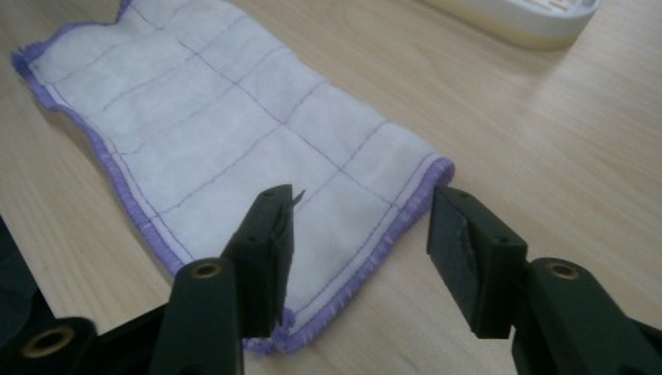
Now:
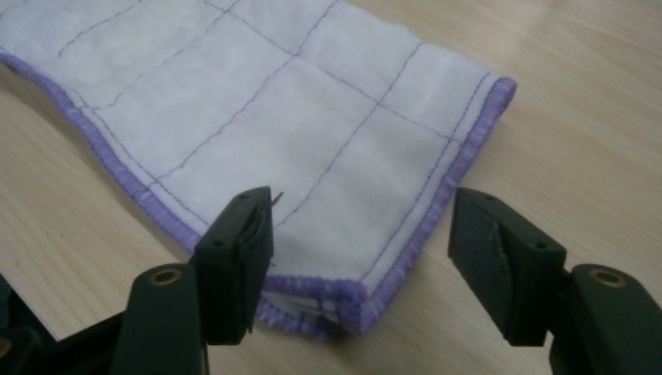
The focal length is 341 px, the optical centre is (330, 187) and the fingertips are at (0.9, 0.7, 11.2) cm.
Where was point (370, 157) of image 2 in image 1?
[325, 213]
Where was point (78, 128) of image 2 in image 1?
[107, 170]
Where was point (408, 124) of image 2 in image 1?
[360, 189]
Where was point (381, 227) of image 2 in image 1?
[324, 271]
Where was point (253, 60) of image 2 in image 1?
[249, 125]
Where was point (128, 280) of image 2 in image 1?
[124, 290]
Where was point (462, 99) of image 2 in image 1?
[407, 172]
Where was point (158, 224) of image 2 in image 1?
[152, 249]
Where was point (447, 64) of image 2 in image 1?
[401, 142]
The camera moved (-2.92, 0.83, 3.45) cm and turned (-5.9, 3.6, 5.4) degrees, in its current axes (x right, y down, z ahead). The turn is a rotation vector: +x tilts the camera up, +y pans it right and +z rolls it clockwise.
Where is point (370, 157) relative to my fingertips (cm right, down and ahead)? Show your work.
Match in image 1: (325, 213)
Lens distortion: small
Without the rotation = (325, 213) rotated by (5.9, -3.6, -5.4) degrees = (304, 179)
Shift in x = 304 − 370 = -66 px
Pixels from centre = 304 − 330 = -26 px
Depth = (focal length × move right − pixels from centre × move ahead) / shift = (341 × (-2.92) − (-26) × 3.45) / (-66) = (-995.72 − (-89.7)) / (-66) = -906.02 / (-66) = 13.7 cm
Right of the camera = (x − centre x) × depth / focal length = (370 − 330) × 13.7 / 341 = 1.6 cm
Down from the camera = (y − centre y) × depth / focal length = (157 − 187) × 13.7 / 341 = -1.2 cm
From the fingertips = (right, down, depth) − fingertips = (1.6, -1.2, 13.7) − (0.9, 0.7, 11.2) = (0.7, -1.9, 2.5) cm
Between the fingers? no
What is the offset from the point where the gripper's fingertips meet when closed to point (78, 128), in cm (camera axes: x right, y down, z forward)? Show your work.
Match in image 1: (107, 170)
Lens distortion: small
Without the rotation = (107, 170) rotated by (5.9, -3.6, -5.4) degrees = (71, 156)
Shift in y = 156 − 128 = 28 px
Pixels from centre = 156 − 187 = -31 px
Depth = (focal length × move down − pixels from centre × move ahead) / shift = (341 × 0.83 − (-31) × 3.45) / 28 = (283.03 − (-106.95)) / 28 = 389.98 / 28 = 13.9 cm
Right of the camera = (x − centre x) × depth / focal length = (78 − 330) × 13.9 / 341 = -10.3 cm
Down from the camera = (y − centre y) × depth / focal length = (128 − 187) × 13.9 / 341 = -2.4 cm
From the fingertips = (right, down, depth) − fingertips = (-10.3, -2.4, 13.9) − (0.9, 0.7, 11.2) = (-11.2, -3.1, 2.7) cm
Between the fingers? no
